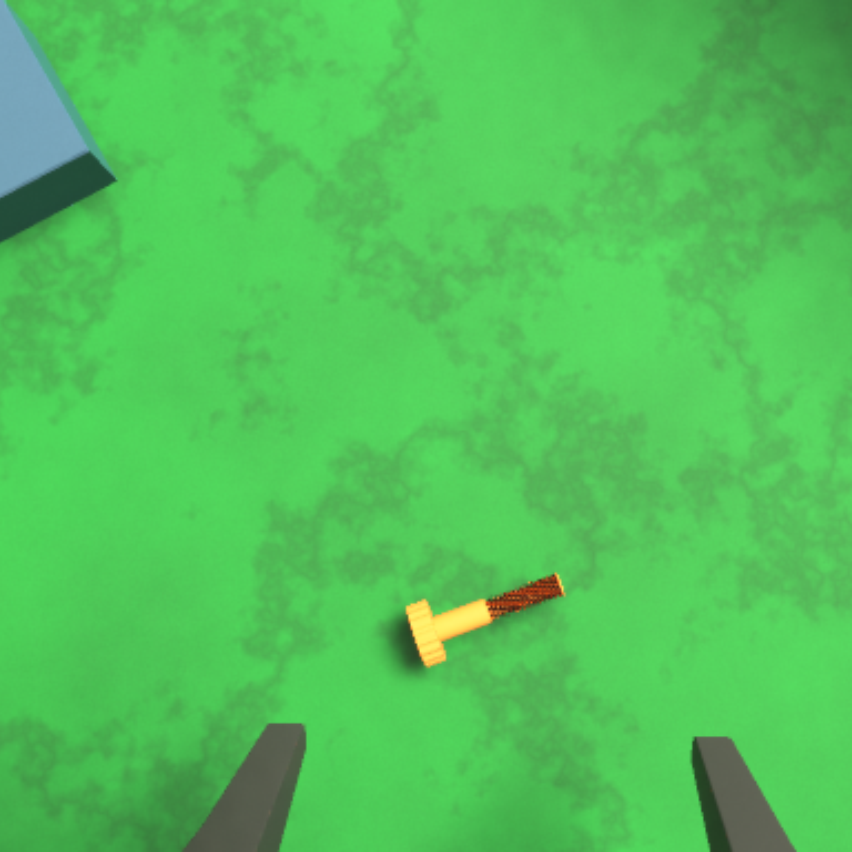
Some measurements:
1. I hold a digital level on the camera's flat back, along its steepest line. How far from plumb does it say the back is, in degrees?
Approx. 83 degrees
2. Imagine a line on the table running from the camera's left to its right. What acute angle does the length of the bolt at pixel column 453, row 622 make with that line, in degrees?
Approx. 19 degrees
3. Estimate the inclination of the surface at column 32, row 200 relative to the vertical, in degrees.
Approx. 0 degrees
